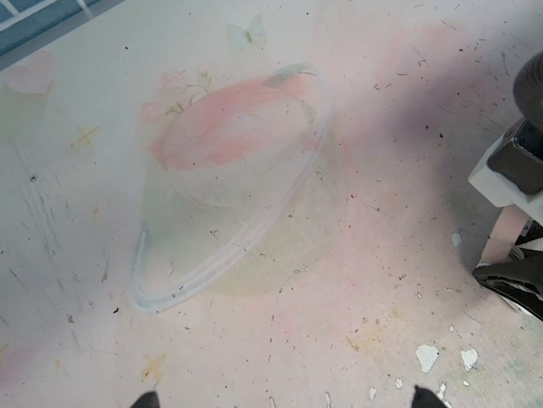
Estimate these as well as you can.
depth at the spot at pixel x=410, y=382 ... 27.6 centimeters
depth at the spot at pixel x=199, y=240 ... 31.7 centimeters
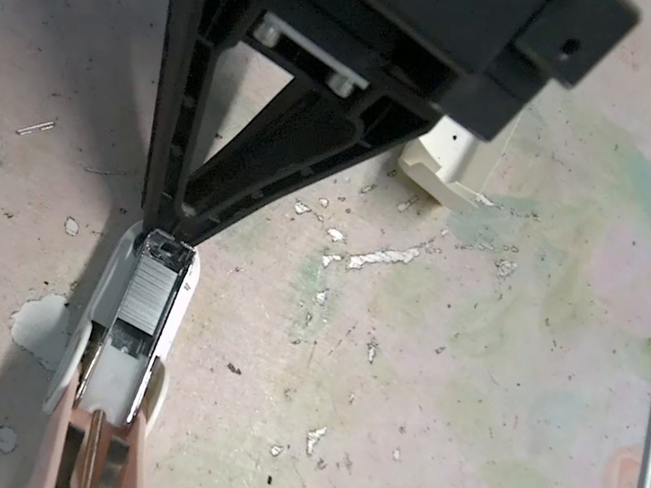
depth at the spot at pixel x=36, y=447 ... 13.7 centimeters
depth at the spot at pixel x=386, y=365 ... 21.3 centimeters
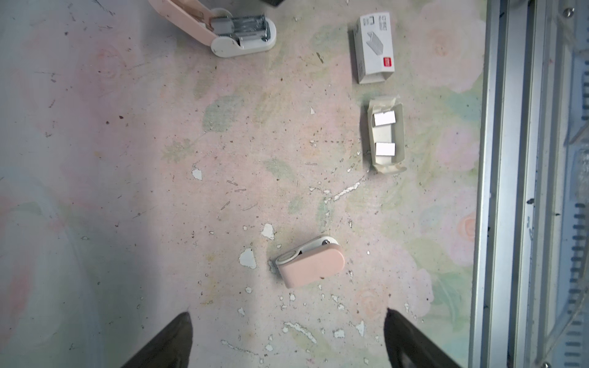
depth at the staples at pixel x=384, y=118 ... 21.8 centimeters
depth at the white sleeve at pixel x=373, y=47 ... 20.6 centimeters
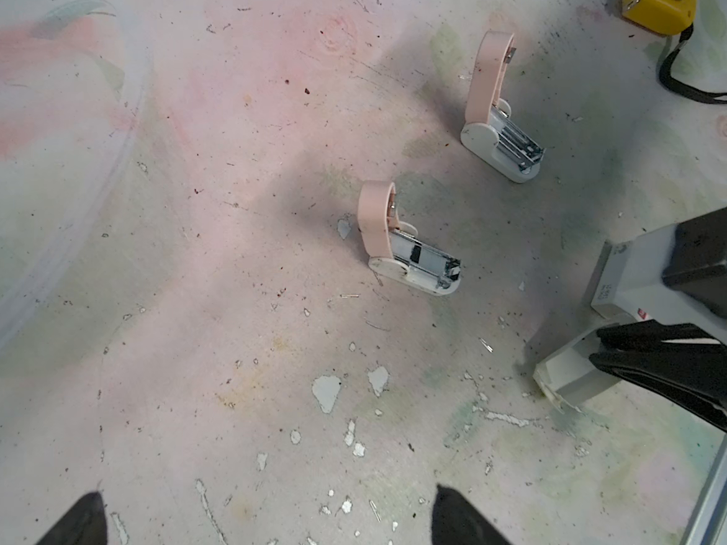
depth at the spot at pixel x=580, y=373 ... 31.0 centimeters
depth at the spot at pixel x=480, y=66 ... 29.1 centimeters
